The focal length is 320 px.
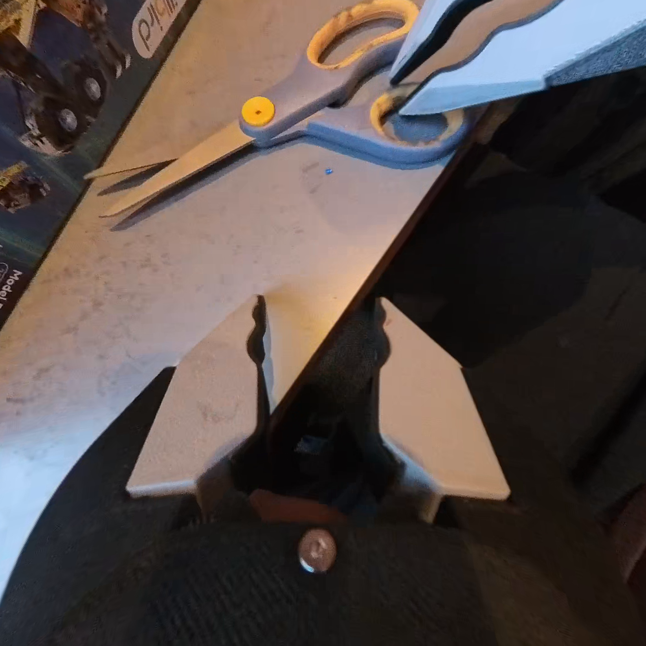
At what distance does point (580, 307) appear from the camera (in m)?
0.221

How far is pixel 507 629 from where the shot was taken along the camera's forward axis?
0.136 feet

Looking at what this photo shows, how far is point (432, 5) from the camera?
0.132 metres

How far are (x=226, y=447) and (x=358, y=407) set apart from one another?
127mm

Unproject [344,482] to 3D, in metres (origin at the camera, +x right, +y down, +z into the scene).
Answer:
(0.015, 0.115, 0.225)

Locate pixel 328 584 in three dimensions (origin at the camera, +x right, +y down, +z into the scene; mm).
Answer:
(1, 38, 45)

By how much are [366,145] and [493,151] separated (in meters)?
0.185

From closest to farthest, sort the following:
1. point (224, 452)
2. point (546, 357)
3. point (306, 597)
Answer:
point (306, 597)
point (224, 452)
point (546, 357)

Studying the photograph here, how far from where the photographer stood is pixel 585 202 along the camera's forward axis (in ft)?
0.782

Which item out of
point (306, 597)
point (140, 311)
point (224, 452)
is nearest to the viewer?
point (306, 597)

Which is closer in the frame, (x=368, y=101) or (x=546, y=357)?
(x=368, y=101)

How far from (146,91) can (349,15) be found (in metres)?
0.125

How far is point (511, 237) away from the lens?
0.239m

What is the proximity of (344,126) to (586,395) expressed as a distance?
224 mm

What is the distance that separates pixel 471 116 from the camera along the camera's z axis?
167 millimetres

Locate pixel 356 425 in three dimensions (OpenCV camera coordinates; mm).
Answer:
(21, 64, 193)

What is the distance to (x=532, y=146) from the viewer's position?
1.867ft

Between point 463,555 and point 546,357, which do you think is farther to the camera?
point 546,357

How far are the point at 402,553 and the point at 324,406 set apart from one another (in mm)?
133

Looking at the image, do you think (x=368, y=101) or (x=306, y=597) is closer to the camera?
(x=306, y=597)

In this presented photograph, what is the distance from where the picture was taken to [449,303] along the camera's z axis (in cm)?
24.4

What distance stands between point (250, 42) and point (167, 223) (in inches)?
4.90

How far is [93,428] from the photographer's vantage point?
146 millimetres
